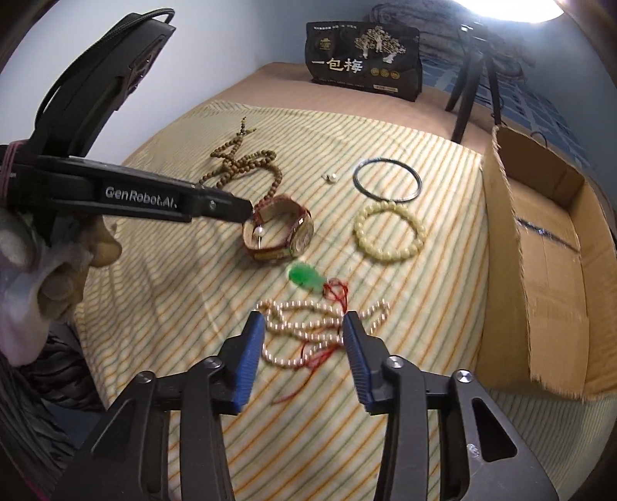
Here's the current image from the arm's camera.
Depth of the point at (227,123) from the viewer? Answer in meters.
Close to 0.338 m.
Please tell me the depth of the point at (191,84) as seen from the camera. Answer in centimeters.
I'd say 40.1 cm.
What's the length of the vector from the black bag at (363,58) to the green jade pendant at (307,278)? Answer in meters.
Roughly 0.421 m.
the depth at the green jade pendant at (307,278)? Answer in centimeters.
Close to 17.5 cm.
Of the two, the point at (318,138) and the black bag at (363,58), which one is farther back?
The black bag at (363,58) is further.
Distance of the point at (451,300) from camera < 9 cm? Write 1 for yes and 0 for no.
0
